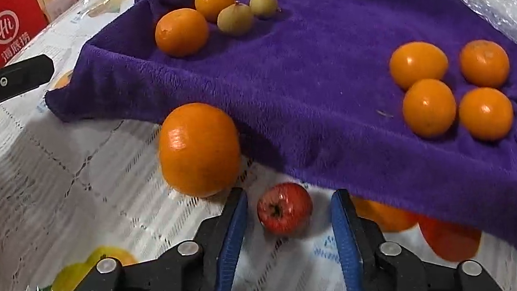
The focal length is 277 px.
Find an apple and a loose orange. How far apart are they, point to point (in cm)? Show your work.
Apple: at (285, 208), depth ≈ 10.8 cm
Loose orange: at (200, 149), depth ≈ 10.4 cm
Difference across the image ≈ 4.1 cm
Depth difference = 10.8 − 10.4 = 0.4 cm
Straight-line distance = √(difference across the image² + depth difference²) = √(4.1² + 0.4²) = 4.1 cm
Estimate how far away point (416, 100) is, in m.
0.137
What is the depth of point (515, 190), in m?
0.092
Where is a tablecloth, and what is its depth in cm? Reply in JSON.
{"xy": [113, 179], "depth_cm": 13.1}
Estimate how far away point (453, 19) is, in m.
0.216
